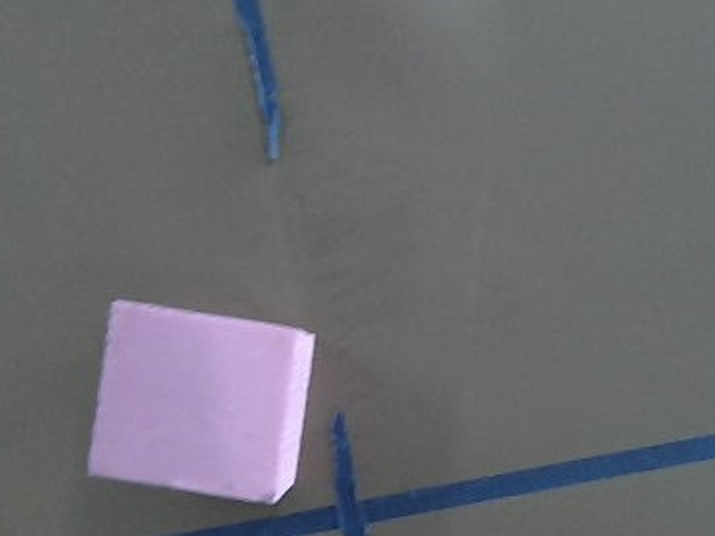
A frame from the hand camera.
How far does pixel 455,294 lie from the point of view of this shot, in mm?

369 millimeters

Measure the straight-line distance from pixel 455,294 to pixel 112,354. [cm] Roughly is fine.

14 centimeters

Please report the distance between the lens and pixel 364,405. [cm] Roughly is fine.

37 centimeters

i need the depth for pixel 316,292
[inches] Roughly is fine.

15 inches

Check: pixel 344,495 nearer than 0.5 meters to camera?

yes

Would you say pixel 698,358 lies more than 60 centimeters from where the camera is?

no

